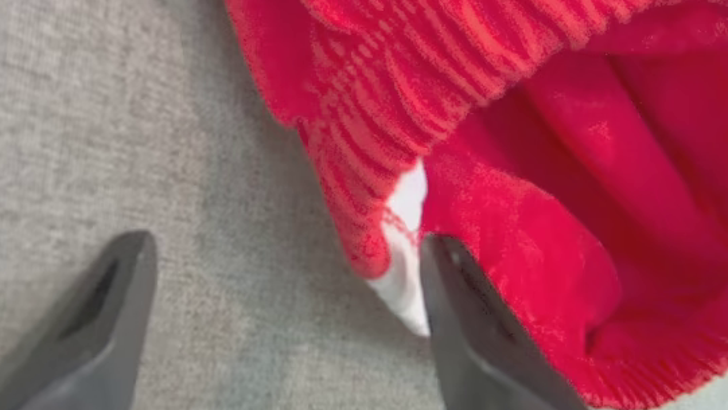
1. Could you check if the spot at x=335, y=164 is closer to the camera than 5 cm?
No.
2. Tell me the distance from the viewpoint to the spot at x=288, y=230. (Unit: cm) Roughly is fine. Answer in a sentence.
I'd estimate 12 cm.
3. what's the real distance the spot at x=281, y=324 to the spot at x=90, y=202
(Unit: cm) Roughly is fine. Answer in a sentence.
It's about 4 cm.
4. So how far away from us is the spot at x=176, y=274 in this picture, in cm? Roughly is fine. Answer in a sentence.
It's roughly 10 cm from the lens.
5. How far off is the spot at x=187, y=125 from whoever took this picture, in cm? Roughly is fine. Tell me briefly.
Roughly 10 cm from the viewpoint.
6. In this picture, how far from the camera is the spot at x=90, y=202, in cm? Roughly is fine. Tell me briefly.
Roughly 9 cm.
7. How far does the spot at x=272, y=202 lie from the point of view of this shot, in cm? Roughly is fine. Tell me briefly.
Depth: 12 cm.
